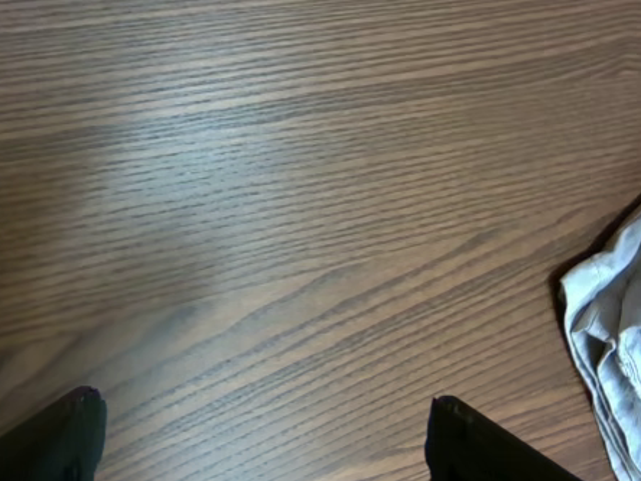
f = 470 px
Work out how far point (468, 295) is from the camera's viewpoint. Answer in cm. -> The camera is 29.8cm from point (468, 295).
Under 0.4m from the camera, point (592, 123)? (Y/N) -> Y.
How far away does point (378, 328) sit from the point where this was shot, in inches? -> Estimated at 10.8in.
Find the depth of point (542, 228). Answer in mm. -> 315mm or so.
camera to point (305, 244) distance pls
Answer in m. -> It's 0.249m away.
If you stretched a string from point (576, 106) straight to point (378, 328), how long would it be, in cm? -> Estimated: 18.9cm.
